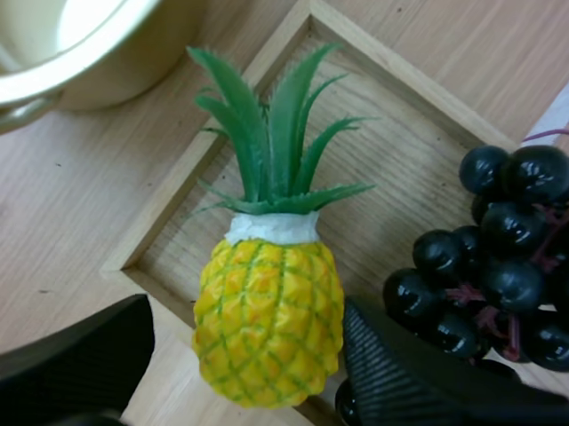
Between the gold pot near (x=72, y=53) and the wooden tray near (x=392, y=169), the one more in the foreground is the gold pot.
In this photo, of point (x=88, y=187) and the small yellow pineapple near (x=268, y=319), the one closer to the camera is the small yellow pineapple near (x=268, y=319).
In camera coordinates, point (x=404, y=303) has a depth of 13.2 centimeters.
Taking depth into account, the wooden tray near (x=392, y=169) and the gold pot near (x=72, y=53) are 13.5 centimeters apart.
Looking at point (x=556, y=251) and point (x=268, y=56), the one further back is point (x=268, y=56).
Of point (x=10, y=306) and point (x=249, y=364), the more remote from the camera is point (x=10, y=306).
